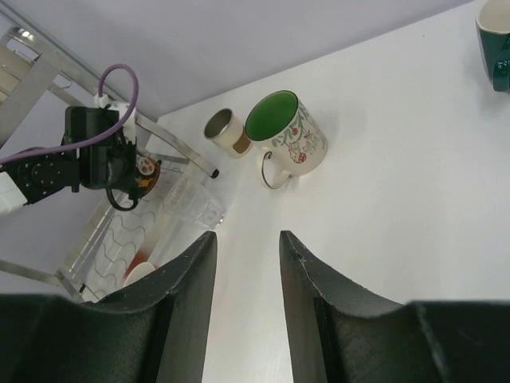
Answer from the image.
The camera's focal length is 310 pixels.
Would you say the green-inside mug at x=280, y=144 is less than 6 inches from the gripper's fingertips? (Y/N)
N.

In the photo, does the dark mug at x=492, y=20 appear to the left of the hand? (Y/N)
N.

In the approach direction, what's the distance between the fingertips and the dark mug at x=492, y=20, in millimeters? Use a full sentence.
Measured along the approach axis, the fingertips are short of the dark mug at x=492, y=20 by 294 millimeters.

